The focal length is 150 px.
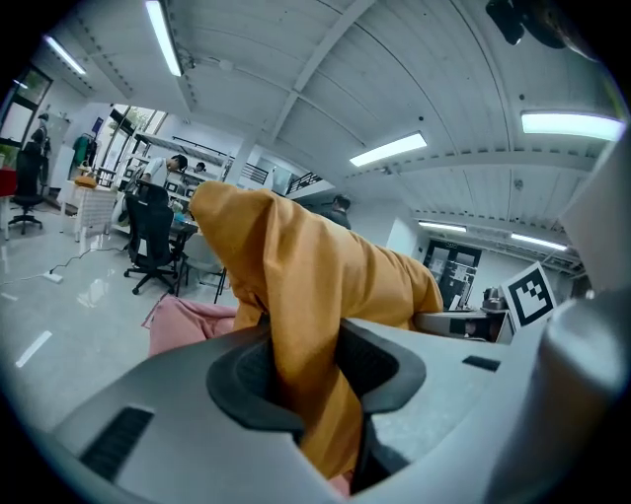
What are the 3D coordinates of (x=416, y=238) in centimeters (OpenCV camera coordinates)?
(309.1, -41.7, 405.8)

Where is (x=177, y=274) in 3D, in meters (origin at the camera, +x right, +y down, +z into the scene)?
(-1.749, 0.295, 1.475)

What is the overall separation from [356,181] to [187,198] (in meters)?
3.433

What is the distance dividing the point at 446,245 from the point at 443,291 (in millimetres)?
1551

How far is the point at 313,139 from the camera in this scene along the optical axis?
241.5 centimetres

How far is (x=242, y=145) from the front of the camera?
7.940 feet

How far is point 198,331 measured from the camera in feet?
0.785

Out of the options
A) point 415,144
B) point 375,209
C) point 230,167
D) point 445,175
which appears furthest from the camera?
point 375,209

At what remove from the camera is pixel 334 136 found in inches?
85.12

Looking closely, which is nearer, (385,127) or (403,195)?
(385,127)

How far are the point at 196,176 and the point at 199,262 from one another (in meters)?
1.612

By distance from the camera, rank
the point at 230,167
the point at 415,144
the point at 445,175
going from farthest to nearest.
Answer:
the point at 230,167 > the point at 445,175 > the point at 415,144

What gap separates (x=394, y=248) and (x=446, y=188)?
192.1 centimetres

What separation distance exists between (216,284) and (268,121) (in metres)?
2.962

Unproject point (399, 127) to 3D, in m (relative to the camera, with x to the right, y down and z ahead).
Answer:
(1.115, -1.646, 1.465)

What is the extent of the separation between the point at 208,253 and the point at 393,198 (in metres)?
4.119

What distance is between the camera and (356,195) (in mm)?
4096

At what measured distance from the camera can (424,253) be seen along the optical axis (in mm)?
4471

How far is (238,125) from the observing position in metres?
2.245

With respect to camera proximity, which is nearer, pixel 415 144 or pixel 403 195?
pixel 415 144

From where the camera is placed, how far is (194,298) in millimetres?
1373

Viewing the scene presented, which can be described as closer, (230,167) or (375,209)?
(230,167)

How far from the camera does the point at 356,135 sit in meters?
1.956
